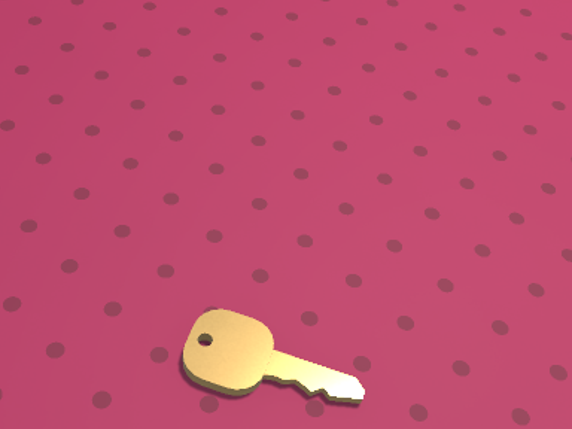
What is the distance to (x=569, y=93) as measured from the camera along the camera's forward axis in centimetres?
29.7

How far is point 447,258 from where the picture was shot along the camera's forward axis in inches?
9.47

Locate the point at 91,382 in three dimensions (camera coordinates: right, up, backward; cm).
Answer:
(-5.0, -4.3, -19.9)

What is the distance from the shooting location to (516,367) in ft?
0.72

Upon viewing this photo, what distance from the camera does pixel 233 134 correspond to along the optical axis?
10.33 inches

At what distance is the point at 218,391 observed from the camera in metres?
0.20

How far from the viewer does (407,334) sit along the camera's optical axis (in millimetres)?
221

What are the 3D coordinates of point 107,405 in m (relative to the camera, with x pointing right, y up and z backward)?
(-0.045, -0.048, -0.196)

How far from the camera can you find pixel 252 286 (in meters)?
0.23

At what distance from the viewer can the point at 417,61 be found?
29.8 centimetres
